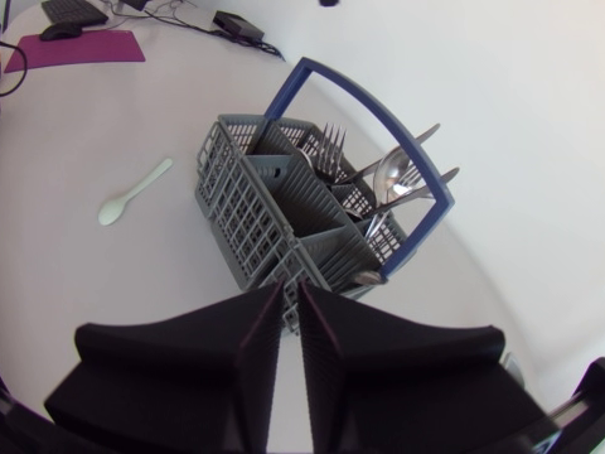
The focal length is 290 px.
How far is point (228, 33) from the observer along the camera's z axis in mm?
878

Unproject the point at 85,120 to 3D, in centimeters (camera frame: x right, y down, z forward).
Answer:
(-33.0, -15.8, 32.0)

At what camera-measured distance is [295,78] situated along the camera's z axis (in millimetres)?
278

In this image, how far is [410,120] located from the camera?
2.352 feet

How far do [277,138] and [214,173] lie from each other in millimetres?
84

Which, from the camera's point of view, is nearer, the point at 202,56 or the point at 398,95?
the point at 202,56

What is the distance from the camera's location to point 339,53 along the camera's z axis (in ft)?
2.628

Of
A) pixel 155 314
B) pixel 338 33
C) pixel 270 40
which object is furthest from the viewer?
pixel 270 40

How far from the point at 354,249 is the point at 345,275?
2.9cm

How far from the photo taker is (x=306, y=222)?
1.007 feet

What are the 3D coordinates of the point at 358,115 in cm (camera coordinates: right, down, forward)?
(17.4, -34.1, 82.2)

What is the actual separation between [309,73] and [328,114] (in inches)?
20.63

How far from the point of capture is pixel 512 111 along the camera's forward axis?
52.2 centimetres

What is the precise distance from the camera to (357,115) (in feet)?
2.706

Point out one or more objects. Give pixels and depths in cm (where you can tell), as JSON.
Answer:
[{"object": "spoon", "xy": [136, 193], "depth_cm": 30.4}, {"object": "basket", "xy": [282, 208]}]

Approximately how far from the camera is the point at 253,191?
0.805ft

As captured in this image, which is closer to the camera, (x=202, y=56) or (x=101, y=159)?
(x=101, y=159)

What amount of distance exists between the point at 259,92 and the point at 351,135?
27.2 centimetres
